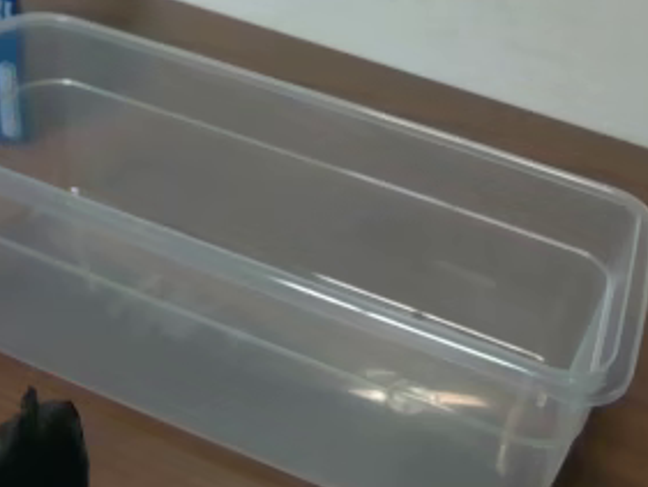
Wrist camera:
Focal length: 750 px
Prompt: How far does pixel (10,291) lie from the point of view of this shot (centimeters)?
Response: Approximately 31.9 centimeters

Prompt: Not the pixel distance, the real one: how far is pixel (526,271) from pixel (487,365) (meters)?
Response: Approximately 0.128 meters

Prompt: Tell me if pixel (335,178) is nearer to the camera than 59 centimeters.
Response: Yes

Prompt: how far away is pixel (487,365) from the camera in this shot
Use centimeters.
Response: Approximately 22.2 centimeters

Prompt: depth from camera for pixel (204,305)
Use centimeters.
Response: Approximately 26.7 centimeters

